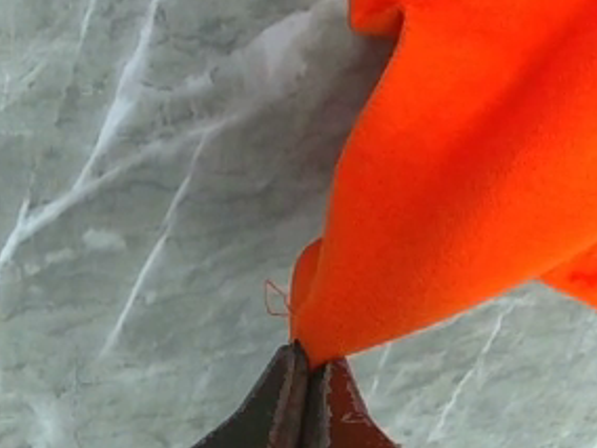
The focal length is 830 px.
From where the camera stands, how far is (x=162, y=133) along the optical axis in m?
0.17

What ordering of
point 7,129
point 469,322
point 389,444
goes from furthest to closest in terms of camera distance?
1. point 469,322
2. point 7,129
3. point 389,444

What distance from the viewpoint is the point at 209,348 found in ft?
0.67

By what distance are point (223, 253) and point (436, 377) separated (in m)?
0.08

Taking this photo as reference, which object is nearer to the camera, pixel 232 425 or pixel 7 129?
pixel 232 425

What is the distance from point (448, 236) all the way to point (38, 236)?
3.46 inches

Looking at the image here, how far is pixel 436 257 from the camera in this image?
178mm

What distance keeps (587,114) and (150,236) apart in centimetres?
10.4

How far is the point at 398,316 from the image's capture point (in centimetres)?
16.9

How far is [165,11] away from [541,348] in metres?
0.15

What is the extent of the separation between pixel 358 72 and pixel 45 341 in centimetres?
9.3

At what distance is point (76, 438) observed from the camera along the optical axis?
0.20m

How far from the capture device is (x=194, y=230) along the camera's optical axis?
18.8cm

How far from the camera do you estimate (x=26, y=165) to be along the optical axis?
0.556 feet

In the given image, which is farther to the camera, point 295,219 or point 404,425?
point 404,425

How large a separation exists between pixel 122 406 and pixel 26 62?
0.09 m

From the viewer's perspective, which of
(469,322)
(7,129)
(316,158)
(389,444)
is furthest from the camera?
(469,322)

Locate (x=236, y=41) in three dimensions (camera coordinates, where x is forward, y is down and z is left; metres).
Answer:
(0.172, -0.037, 0.012)

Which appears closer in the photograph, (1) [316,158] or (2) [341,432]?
(2) [341,432]

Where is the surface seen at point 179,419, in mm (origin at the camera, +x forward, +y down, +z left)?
(211, 50, 30)

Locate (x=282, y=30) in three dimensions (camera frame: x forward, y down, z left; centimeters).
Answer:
(17.4, -4.0, 0.3)

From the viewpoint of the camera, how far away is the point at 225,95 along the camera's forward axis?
0.578 feet

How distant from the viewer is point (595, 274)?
0.23m
